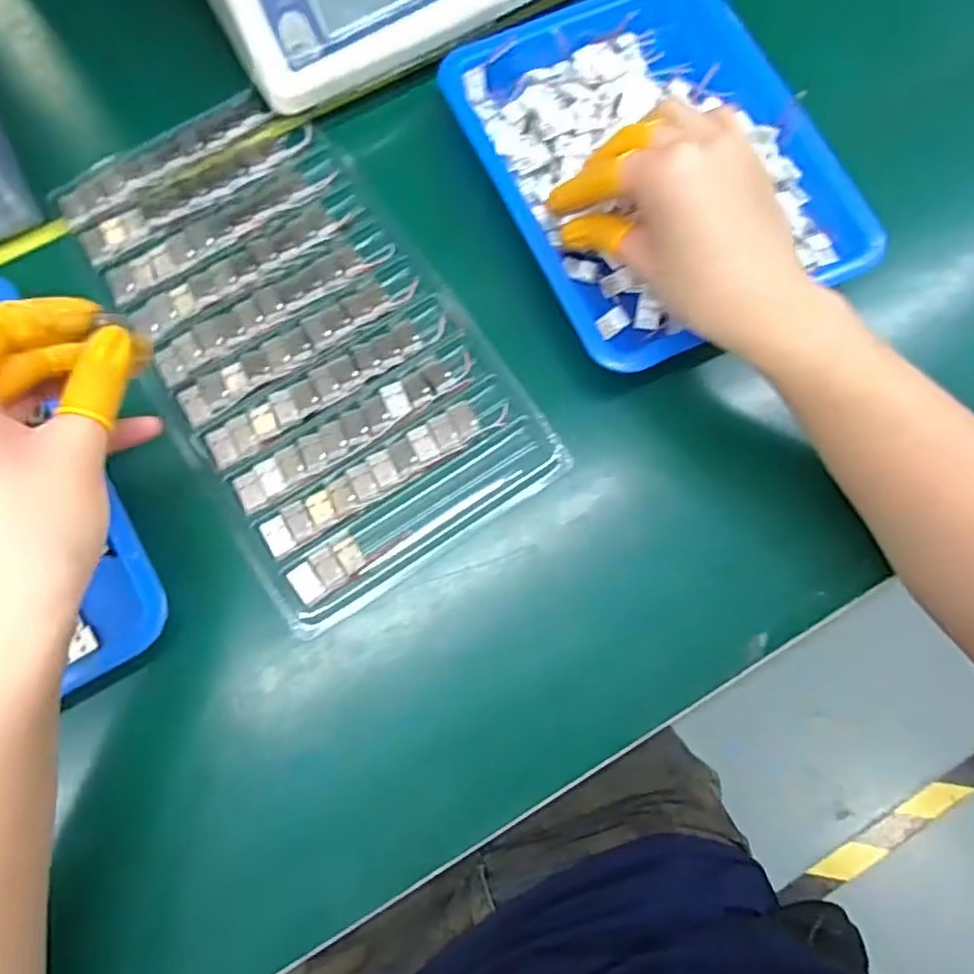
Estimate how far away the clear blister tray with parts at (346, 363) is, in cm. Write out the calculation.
Edge pixels: (158, 135), (429, 554)
Actual size ~ 26.9 cm
Apparent size = sqrt((429 - 158)**2 + (554 - 135)**2) = 499 px
Focal length ~ 670 px
Depth = focal length * actual size / apparent size = 670 * 26.9 / 499 = 36.1 cm
